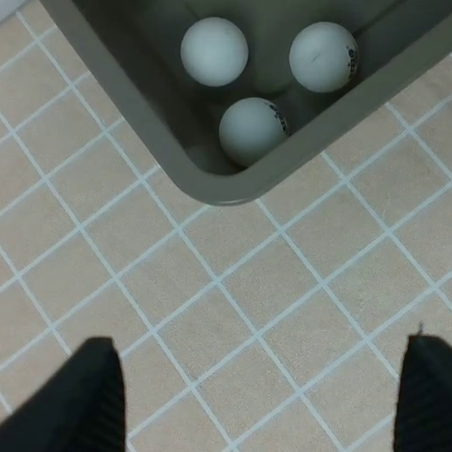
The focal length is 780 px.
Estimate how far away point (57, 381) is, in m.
0.098
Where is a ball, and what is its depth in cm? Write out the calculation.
Pixel: (326, 48)
Opposite edges: (323, 22), (323, 92)
Apparent span = 92 - 22 = 70 px
Real span: about 3.9 cm
Depth = focal length * real span / apparent span = 780 * 3.9 / 70 = 43.5 cm
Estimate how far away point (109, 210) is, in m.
0.478
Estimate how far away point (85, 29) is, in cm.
40.3
